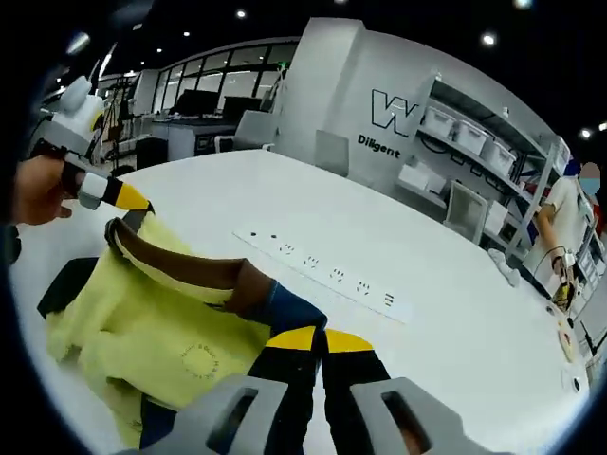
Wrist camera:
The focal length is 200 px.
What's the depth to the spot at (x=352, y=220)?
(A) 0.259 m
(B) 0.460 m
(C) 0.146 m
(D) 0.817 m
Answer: (B)
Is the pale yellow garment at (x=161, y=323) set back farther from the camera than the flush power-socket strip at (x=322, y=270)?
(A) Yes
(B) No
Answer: (B)
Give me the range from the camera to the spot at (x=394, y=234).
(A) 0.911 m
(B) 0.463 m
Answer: (B)
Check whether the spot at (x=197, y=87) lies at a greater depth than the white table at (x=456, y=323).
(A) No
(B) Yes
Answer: (B)
